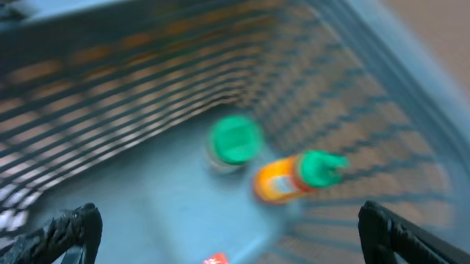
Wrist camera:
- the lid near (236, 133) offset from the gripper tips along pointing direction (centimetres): 21.1
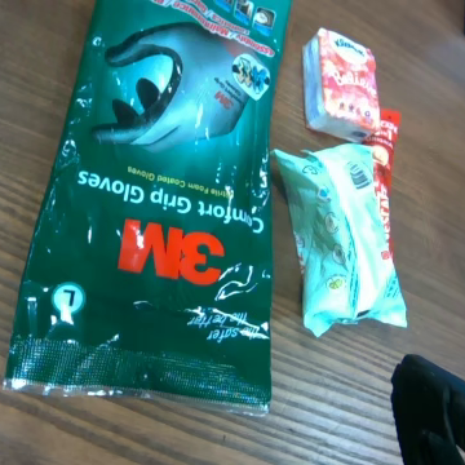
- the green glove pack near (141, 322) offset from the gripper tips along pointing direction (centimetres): 10.3
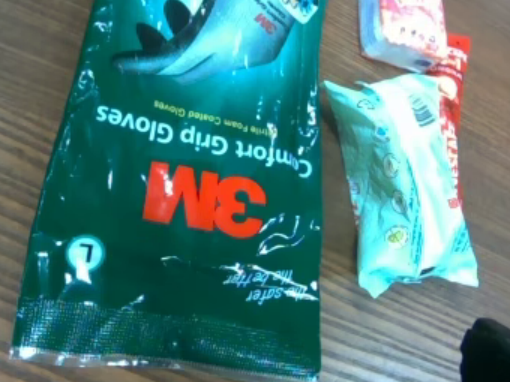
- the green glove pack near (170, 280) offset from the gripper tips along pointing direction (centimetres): 10.3
